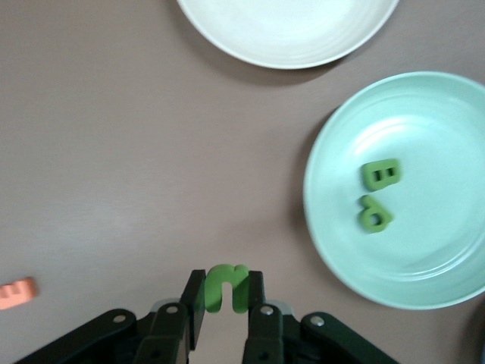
(1) In a top-bottom mirrored copy of this photo, which side shows the green letter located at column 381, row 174, left or right?
Solution: Right.
(2) Someone sees this photo reflected in a mirror. Which half, right or left, should they look at to find the green letter?
Solution: Left.
